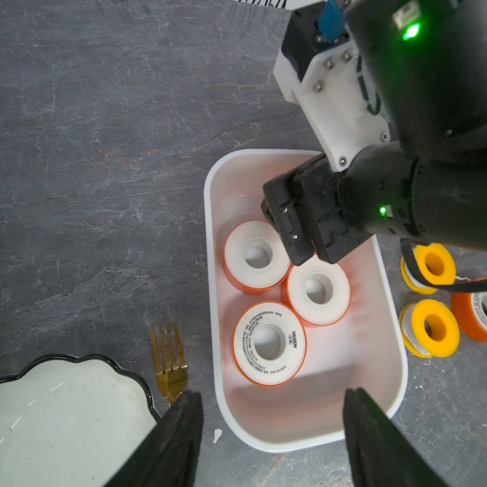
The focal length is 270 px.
Query: Please report the left/right offset of the labelled roll at (268, 340) from the gripper.
Result: That's 0.4 cm left.
Query: How much should the hand move in the plane normal to the approach direction to point right at the white dish at (57, 425)?
Result: It needs 17.1 cm left and 12.8 cm down.
Query: Question for the scene: gripper goes 30 cm ahead in its facing direction — is the gold fork still beyond it? Return a boolean.
Result: false
Query: Is the gold fork on the left or right of the gripper as seen in the photo?
Result: Left, I think.
